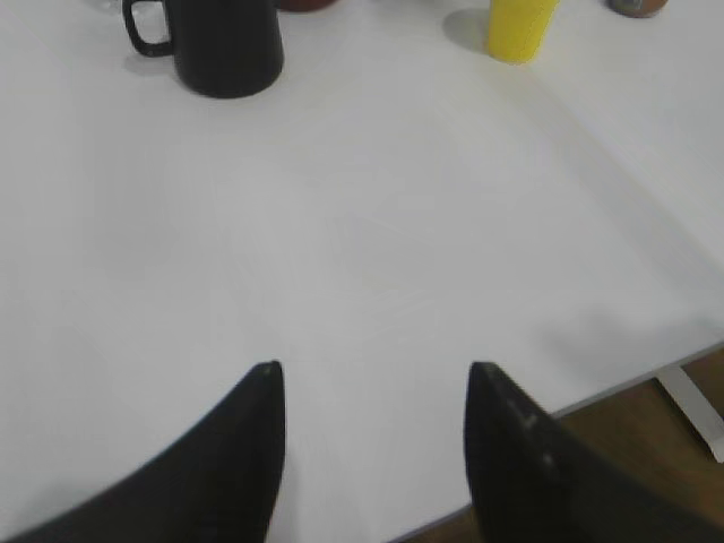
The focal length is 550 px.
**Question:** Quick one: the spot at (222, 508) nearer the lens than the spot at (212, 28)?
a. Yes b. No
**Answer:** a

**Question:** Quick one: the spot at (370, 183) nearer the lens than the yellow cup seen at (520, 29)?
a. Yes b. No
**Answer:** a

**Question:** Quick one: the spot at (617, 483) nearer the lens than the spot at (173, 118)?
a. Yes b. No
**Answer:** a

**Question:** is the black cup seen at (227, 46) further away than 7 inches from cam
a. Yes b. No
**Answer:** a

**Question:** depth from camera for the spot at (260, 112)
a. 9.1 inches b. 17.5 inches
**Answer:** b

**Question:** How much distance separates the camera from the spot at (683, 203)?
a. 10.7 inches b. 15.3 inches
**Answer:** b

